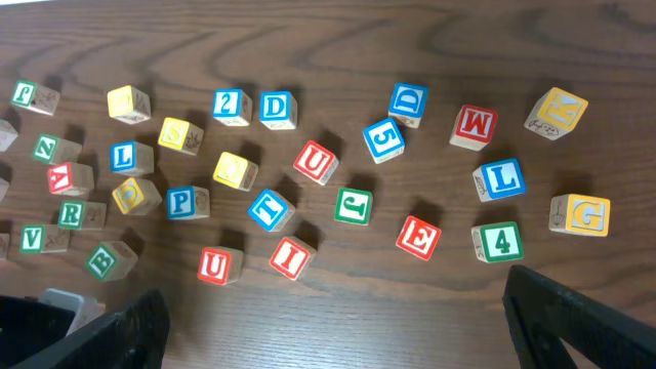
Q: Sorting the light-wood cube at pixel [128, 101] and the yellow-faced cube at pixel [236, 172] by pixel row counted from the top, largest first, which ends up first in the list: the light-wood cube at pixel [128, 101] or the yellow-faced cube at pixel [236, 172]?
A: The yellow-faced cube
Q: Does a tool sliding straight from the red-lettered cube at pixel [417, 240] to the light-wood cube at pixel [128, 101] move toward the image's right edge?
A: No
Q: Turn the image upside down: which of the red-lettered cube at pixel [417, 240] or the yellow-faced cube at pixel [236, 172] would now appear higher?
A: The red-lettered cube
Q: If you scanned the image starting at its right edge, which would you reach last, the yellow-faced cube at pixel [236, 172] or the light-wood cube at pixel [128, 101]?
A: The light-wood cube
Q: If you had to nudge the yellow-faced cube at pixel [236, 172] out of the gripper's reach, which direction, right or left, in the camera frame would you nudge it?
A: Left
